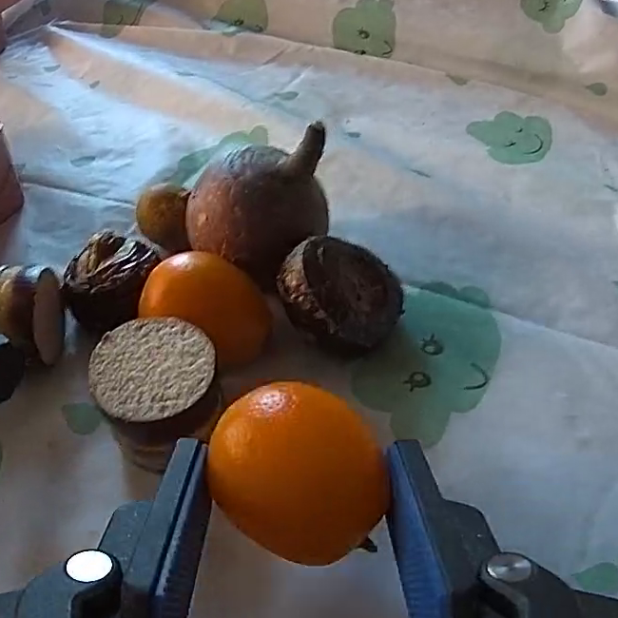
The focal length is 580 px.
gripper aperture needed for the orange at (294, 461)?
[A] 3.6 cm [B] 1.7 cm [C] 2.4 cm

[A] 3.6 cm

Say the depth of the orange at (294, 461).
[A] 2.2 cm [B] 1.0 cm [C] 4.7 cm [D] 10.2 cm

[D] 10.2 cm

